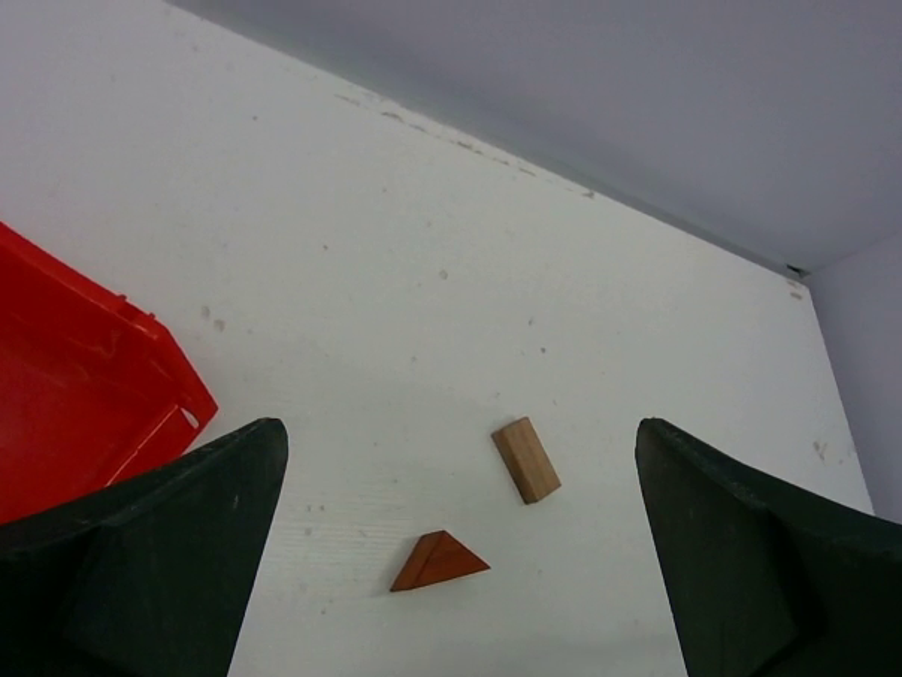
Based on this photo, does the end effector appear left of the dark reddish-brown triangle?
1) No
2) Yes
1) No
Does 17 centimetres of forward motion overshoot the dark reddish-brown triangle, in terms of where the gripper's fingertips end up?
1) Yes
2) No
1) Yes
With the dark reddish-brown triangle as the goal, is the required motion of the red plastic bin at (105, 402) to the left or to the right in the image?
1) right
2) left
1) right
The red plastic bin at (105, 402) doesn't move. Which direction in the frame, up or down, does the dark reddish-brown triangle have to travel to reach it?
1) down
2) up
2) up
